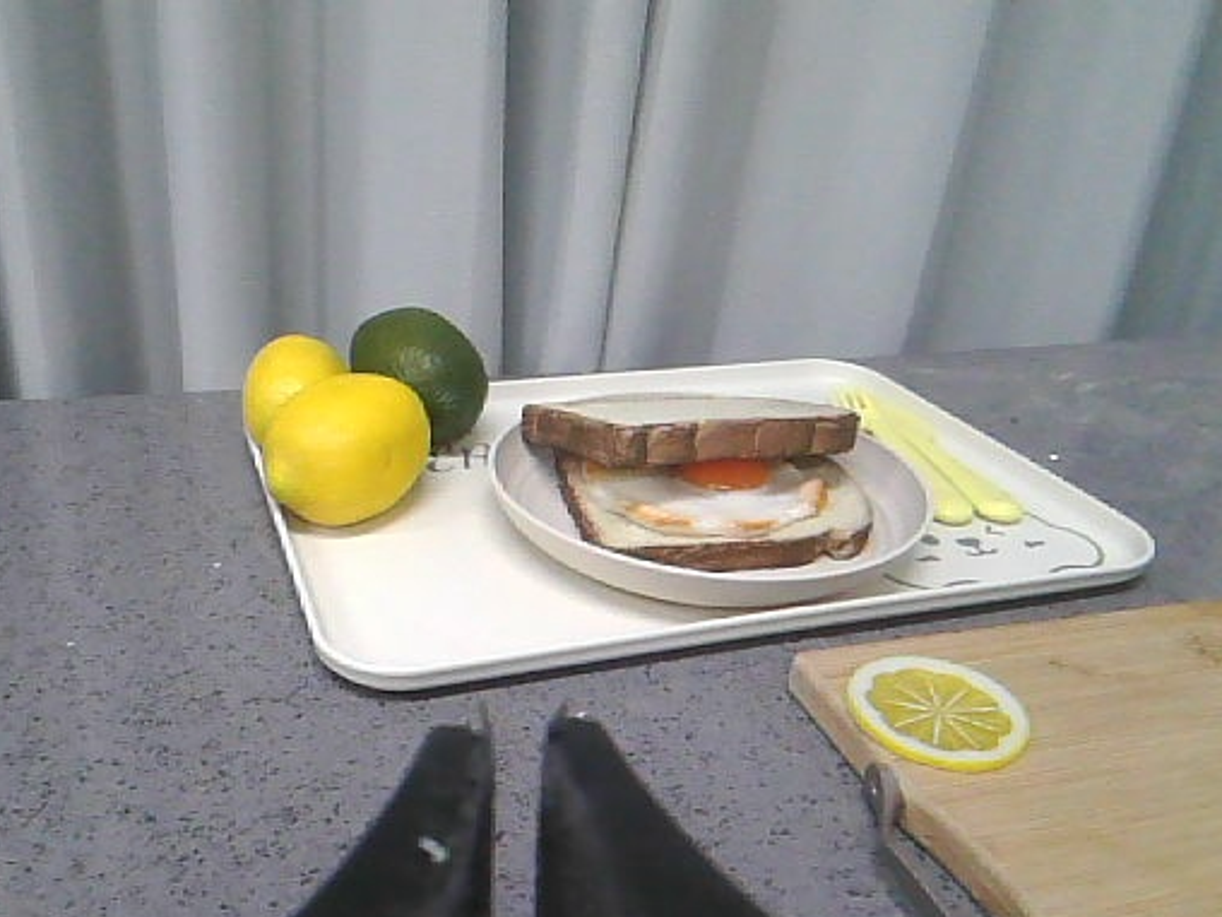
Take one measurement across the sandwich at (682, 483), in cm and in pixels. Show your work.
Real size ≈ 13.6 cm
Edges: (559, 483), (855, 483)
Size in the image = 855 − 559 = 296 px
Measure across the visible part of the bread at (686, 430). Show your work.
Real size ≈ 15.2 cm
Edges: (523, 430), (857, 430)
Size in the image = 857 − 523 = 334 px
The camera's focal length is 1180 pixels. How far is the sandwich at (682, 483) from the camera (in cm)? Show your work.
Depth = focal length × real size / size in the image = 1180 × 13.6 / 296 = 54.2 cm
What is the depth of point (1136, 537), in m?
0.534
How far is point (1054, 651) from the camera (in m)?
0.439
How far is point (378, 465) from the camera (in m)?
0.507
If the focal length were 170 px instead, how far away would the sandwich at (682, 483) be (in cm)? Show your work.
Depth = focal length × real size / size in the image = 170 × 13.6 / 296 = 7.8 cm
